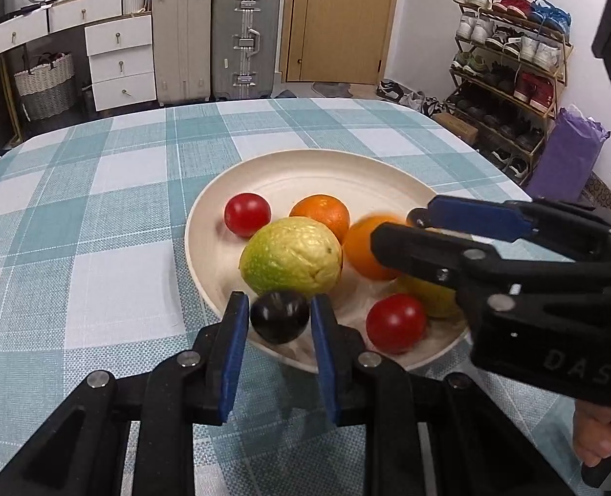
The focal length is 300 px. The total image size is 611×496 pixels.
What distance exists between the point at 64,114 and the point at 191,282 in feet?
6.02

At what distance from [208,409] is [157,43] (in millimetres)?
1775

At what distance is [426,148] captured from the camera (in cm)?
42.0

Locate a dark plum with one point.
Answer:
(279, 316)

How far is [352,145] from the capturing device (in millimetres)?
384

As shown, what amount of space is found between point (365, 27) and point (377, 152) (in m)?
2.43

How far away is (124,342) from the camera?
0.533 feet

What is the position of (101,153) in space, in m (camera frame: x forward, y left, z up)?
(0.306, 0.260, 0.118)

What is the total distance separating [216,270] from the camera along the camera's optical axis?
7.91 inches

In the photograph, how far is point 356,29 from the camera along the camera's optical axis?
2009 mm

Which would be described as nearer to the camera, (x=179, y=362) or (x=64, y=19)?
(x=179, y=362)

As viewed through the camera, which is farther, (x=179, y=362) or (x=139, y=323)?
(x=139, y=323)

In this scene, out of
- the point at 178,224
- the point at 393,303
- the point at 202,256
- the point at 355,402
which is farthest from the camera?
the point at 178,224

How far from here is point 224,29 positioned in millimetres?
1254

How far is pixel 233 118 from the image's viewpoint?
400 mm

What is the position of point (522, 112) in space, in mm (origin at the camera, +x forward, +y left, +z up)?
(1388, -1399, 804)

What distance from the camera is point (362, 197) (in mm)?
285

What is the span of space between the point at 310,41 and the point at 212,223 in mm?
2384
